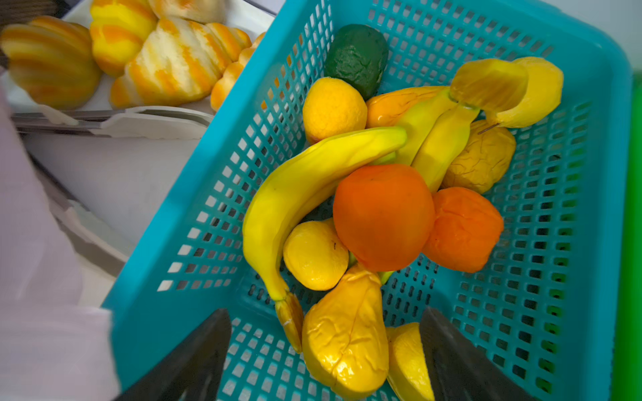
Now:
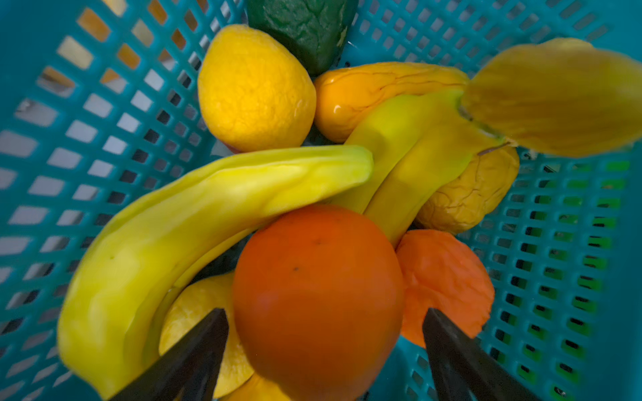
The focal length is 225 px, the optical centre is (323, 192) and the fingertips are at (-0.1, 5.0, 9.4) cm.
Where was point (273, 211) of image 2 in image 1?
[353, 163]
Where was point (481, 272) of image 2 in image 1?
[489, 205]
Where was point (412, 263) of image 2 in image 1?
[440, 203]
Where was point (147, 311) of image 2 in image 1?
[283, 229]
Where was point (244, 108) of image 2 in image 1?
[332, 116]
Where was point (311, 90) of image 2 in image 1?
[364, 107]
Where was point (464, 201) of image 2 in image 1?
[474, 167]
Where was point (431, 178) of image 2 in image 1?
[446, 149]
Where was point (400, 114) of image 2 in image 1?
[420, 110]
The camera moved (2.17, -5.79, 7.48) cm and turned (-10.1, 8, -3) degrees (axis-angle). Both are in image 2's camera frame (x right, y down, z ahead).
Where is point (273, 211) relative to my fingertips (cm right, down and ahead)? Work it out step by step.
In image 1: (353, 163)
Lens distortion: small
Without the rotation = (353, 163) rotated by (10.1, -8, 3) degrees = (324, 123)
Disparity in y = 123 - 211 = -88 px
Pixels from centre = 123 - 192 = -69 px
Depth = (focal length * move down - pixels from centre * move ahead) / disparity = (225 * (-5.79) - (-69) * 7.48) / (-88) = (-1302.75 - (-516.12)) / (-88) = -786.63 / (-88) = 8.9 cm
Right of the camera = (x - centre x) * depth / focal length = (273 - 323) * 8.9 / 225 = -2.0 cm
Down from the camera = (y - centre y) * depth / focal length = (211 - 192) * 8.9 / 225 = 0.8 cm
Offset = (right, down, depth) - fingertips = (-2.0, 0.8, 8.9) - (-0.1, 5.0, 9.4) = (-1.9, -4.2, -0.5) cm
Would closing now pinch that exact spot? no
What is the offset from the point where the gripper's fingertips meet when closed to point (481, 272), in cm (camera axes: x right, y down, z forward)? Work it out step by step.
In image 1: (489, 205)
Lens distortion: small
Without the rotation = (489, 205) rotated by (10.1, -8, 3) degrees = (445, 173)
Disparity in y = 173 - 272 = -99 px
Pixels from centre = 173 - 192 = -19 px
Depth = (focal length * move down - pixels from centre * move ahead) / disparity = (225 * (-5.79) - (-19) * 7.48) / (-99) = (-1302.75 - (-142.12)) / (-99) = -1160.63 / (-99) = 11.7 cm
Right of the camera ~ 8.2 cm
Down from the camera ~ 3.9 cm
Offset = (right, down, depth) - fingertips = (8.2, 3.9, 11.7) - (-0.1, 5.0, 9.4) = (8.3, -1.1, 2.3) cm
Would closing now pinch that exact spot? no
